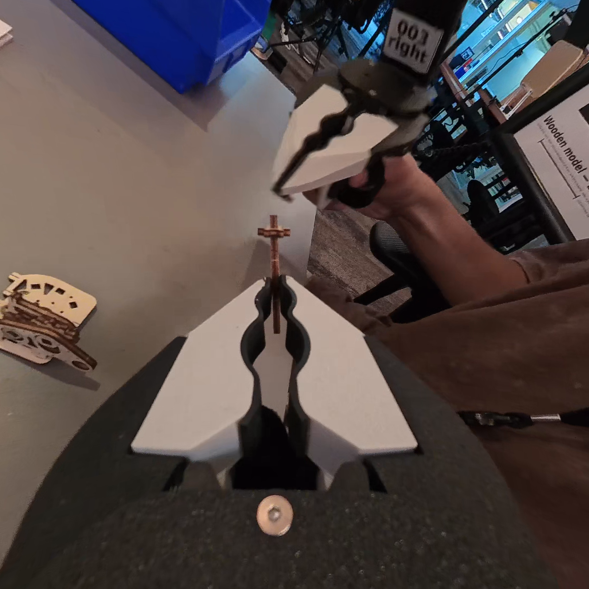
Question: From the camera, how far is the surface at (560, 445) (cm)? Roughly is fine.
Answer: 19 centimetres.

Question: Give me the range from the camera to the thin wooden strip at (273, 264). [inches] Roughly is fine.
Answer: 6 inches.

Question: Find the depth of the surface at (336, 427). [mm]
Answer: 67 millimetres.

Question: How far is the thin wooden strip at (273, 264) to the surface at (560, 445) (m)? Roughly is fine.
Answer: 0.22 metres.

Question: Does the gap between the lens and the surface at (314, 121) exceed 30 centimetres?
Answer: No.

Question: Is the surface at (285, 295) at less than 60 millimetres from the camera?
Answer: No.

